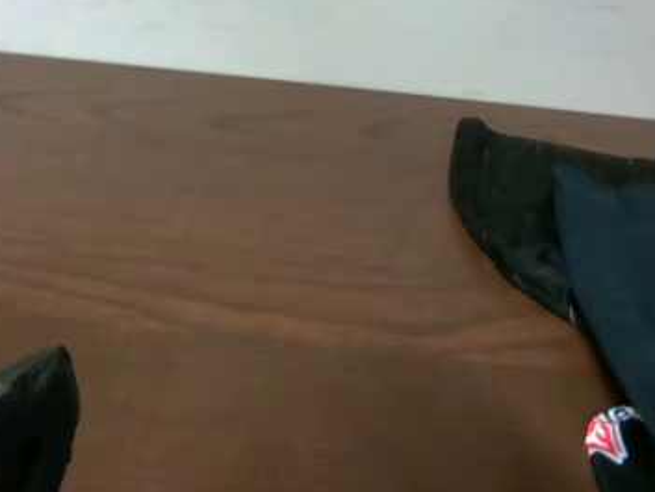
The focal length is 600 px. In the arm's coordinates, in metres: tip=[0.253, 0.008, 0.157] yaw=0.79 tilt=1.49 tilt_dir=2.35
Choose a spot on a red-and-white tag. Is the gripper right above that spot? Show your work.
Red-and-white tag: pixel (613, 437)
Where the gripper would land: below the picture
Gap right in the picture ≈ 0.126 m
Gap up in the picture ≈ 0.121 m
Picture right, in the arm's axes = (cos(yaw), sin(yaw)) = (cos(0.79), sin(0.79)) = (0.704, 0.710)
Picture up, in the arm's axes = (-sin(yaw), cos(yaw)) = (-0.710, 0.704)
Move = gap right · picture right + gap up · picture up = 0.126 · (0.704, 0.710) + 0.121 · (-0.710, 0.704) = (0.003, 0.175) m
New position = tip + move = (0.253, 0.008) + (0.003, 0.175) = (0.256, 0.183) m
Distance to move = √(0.003² + 0.175²) = 0.175 m
Lined up (within 0.02 m)? 0.175 ≥ 0.02, so no
